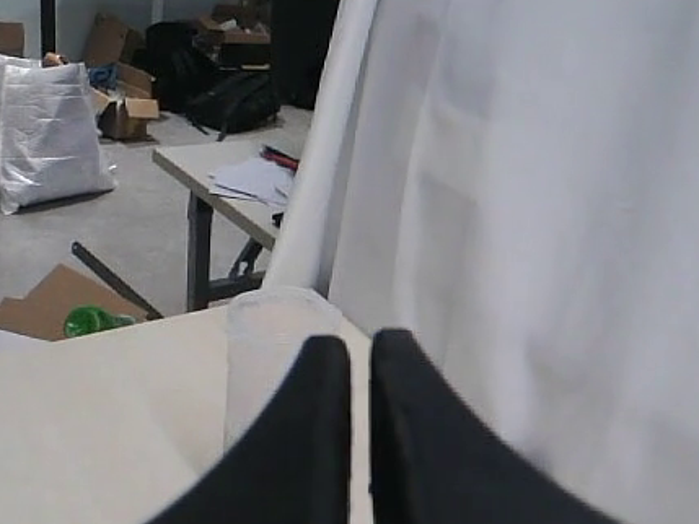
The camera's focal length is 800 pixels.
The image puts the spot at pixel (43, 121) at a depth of 3.01m.
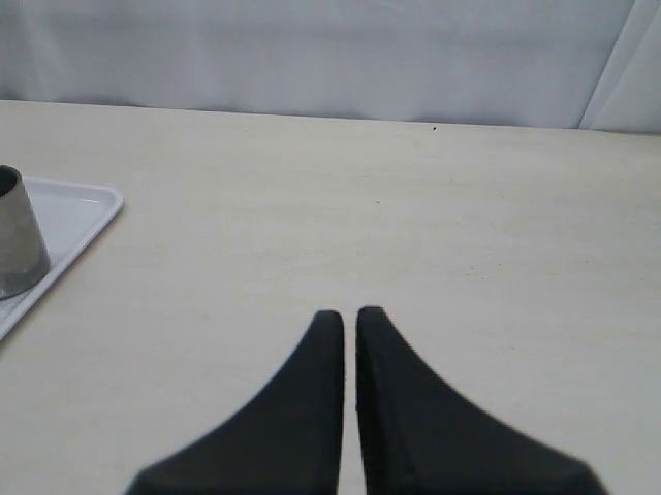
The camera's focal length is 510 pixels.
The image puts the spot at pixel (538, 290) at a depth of 0.44m.
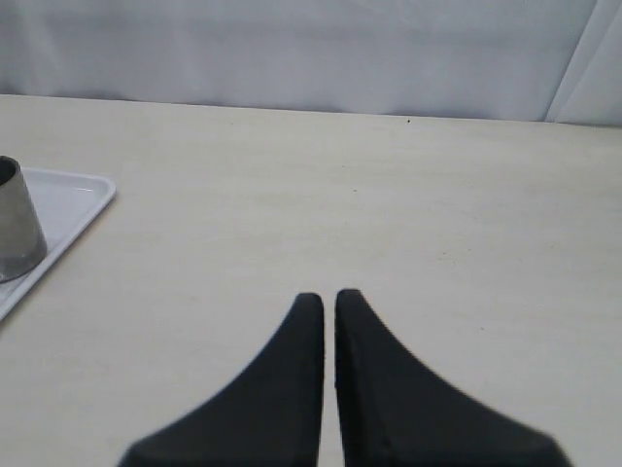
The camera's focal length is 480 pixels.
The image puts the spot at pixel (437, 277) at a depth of 0.43m.
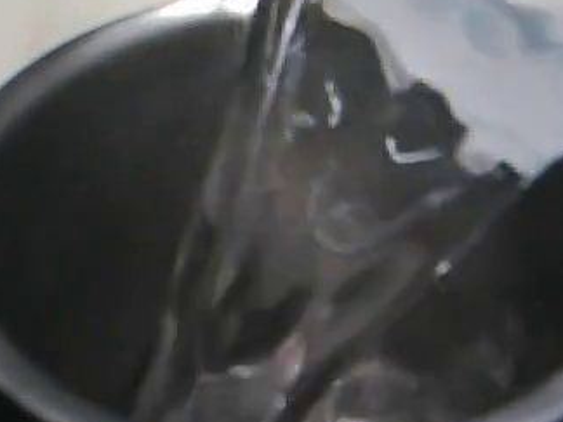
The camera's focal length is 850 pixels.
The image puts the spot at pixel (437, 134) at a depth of 0.12m.
